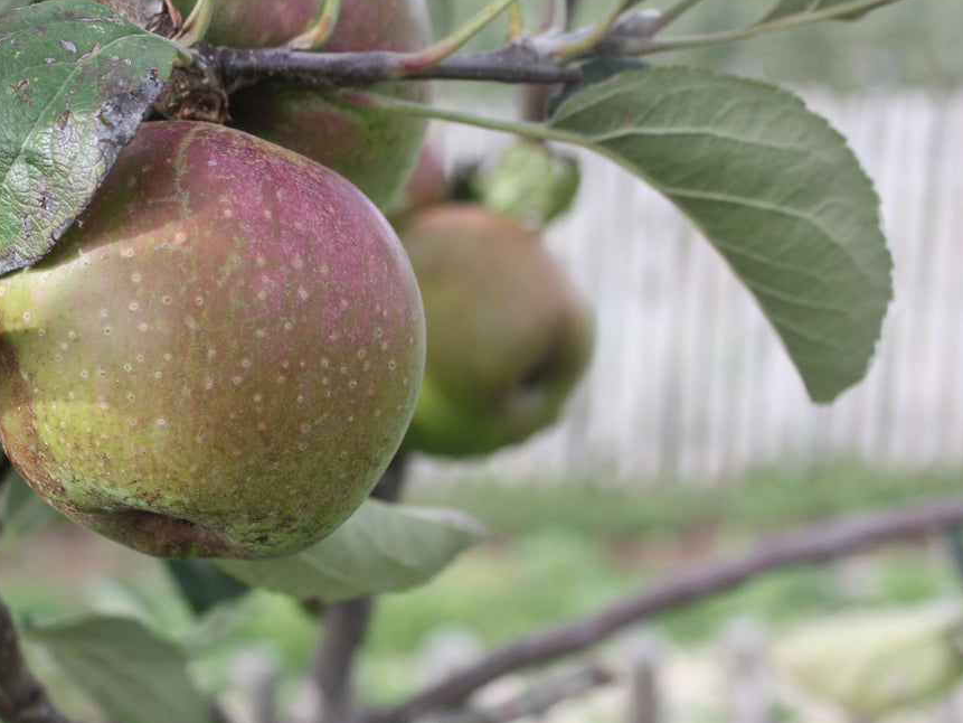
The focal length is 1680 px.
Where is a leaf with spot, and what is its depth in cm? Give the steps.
Location: (755, 199)
Edges: (632, 69), (880, 329)
Span in pixels = sqrt((880 - 632)^2 + (329 - 69)^2) = 359 px
Real span: about 6.6 cm
Distance from the camera = focal length * real span / span in pixels = 1680 * 6.6 / 359 = 30.9 cm
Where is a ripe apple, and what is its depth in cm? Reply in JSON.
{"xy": [205, 348], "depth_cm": 24.3}
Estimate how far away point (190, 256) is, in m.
0.244
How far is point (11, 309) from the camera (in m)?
0.250
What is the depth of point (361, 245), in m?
0.253
